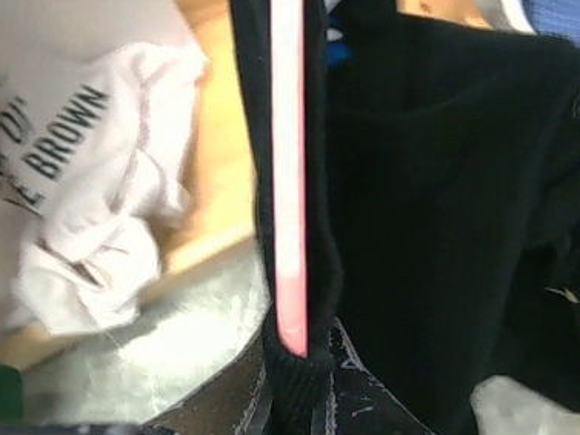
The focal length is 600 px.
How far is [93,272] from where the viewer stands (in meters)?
0.45

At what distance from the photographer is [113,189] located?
472 mm

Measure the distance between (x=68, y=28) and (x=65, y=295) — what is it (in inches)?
8.17

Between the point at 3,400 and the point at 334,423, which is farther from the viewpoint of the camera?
the point at 3,400

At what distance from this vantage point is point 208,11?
1.947 feet

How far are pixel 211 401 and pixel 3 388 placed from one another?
354 millimetres

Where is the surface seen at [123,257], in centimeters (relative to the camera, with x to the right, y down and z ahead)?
(-12.2, 3.0, 45.4)

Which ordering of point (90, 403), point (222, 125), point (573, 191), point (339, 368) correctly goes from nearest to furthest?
1. point (339, 368)
2. point (573, 191)
3. point (90, 403)
4. point (222, 125)

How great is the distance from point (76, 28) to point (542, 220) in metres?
0.42

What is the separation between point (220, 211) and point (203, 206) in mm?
16

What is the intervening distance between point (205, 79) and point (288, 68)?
51.6 centimetres

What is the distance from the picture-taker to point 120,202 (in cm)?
46.7

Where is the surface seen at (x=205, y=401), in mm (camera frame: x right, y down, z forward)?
(-12, 27, 89)

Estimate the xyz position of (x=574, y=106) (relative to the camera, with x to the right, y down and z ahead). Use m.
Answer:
(0.078, -0.030, 0.161)

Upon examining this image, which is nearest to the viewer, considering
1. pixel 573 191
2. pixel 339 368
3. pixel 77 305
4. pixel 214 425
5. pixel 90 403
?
pixel 214 425

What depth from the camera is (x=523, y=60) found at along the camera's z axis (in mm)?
172

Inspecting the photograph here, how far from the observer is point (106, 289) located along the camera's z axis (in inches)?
17.67

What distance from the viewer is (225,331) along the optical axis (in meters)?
0.53

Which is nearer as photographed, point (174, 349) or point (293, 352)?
point (293, 352)

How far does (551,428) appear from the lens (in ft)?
1.70

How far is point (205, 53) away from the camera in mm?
599

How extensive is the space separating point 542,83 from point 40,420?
472mm

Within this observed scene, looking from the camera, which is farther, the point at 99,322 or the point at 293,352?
the point at 99,322
